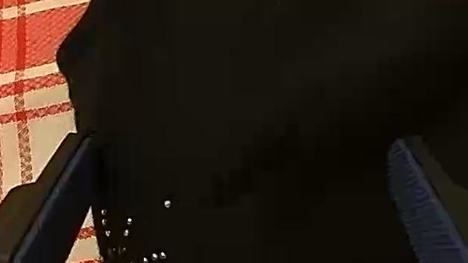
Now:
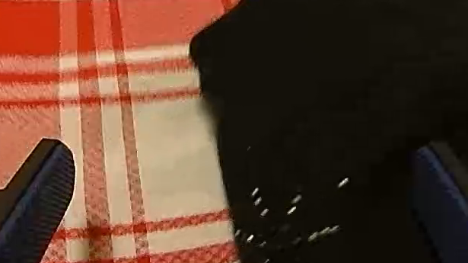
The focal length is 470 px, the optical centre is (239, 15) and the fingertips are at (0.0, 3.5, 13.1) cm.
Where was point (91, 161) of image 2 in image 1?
out of view
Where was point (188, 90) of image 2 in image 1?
[69, 102]
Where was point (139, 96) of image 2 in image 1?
[34, 112]
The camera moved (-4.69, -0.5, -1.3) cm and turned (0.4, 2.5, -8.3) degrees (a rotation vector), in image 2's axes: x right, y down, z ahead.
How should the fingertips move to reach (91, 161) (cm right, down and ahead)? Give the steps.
In image 1: out of view, so can't triangulate
Estimated depth ≈ 14.1 cm
Right of the camera ≈ -4.8 cm
Down from the camera ≈ 4.7 cm
Offset = (right, down, depth) - fingertips = (-4.8, 4.7, 14.1) - (0.0, 3.5, 13.1) = (-4.8, 1.2, 1.0) cm
Would the fingertips close on that exact spot? maybe
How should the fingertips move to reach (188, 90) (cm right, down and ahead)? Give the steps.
In image 1: (69, 102)
Lens distortion: significant, but it mostly cancels in the depth
Corrected for the turn = (69, 102) rotated by (-0.4, -2.5, 8.3) degrees = (34, 80)
Shift in x = 34 - 188 = -154 px
Pixels from centre = 34 - 239 = -205 px
Depth = (focal length · move right - pixels from centre · move ahead) / shift = (470 · (-4.69) - (-205) · (-1.3)) / (-154) = (-2204.3 - 266.5) / (-154) = -2470.8 / (-154) = 16.0 cm
Right of the camera = (x - centre x) · depth / focal length = (188 - 239) · 16.0 / 470 = -1.7 cm
Down from the camera = (y - centre y) · depth / focal length = (90 - 15) · 16.0 / 470 = 2.6 cm
Offset = (right, down, depth) - fingertips = (-1.7, 2.6, 16.0) - (0.0, 3.5, 13.1) = (-1.7, -0.9, 2.9) cm
Would the fingertips close on that exact spot? no
